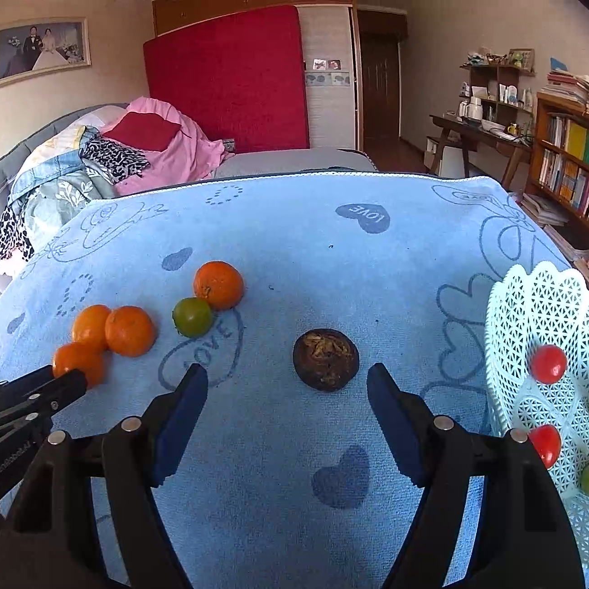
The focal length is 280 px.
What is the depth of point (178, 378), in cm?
17.7
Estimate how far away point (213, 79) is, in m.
2.236
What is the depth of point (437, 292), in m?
0.209
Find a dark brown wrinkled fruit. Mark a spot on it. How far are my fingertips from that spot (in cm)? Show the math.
Where the fingertips would meet: at (287, 374), depth ≈ 12.9 cm
Dark brown wrinkled fruit: at (324, 356), depth ≈ 15.7 cm
Forward = object depth - fingertip depth = 15.7 - 12.9 = 2.8 cm
Right of the fingertips ≈ 2.2 cm
Down from the fingertips ≈ -0.2 cm
Distance = sqrt(forward^2 + right^2 + down^2) = sqrt(2.8^2 + 2.2^2 + (-0.2)^2) = 3.6 cm
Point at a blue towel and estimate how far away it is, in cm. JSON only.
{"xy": [287, 490], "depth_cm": 12.2}
